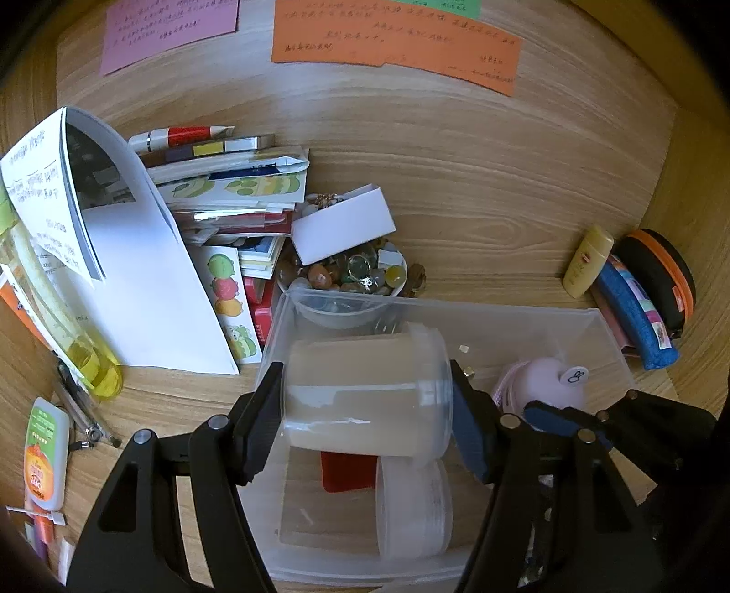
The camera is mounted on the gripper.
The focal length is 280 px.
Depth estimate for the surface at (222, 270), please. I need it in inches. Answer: approx. 6.2 in
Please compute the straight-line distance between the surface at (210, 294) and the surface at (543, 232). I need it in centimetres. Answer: approx. 35.5 cm
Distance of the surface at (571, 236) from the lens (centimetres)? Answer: approx. 29.6 cm
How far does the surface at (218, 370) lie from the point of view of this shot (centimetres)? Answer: approx. 20.1 cm
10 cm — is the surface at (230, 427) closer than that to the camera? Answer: yes
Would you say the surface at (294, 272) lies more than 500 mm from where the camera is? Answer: no
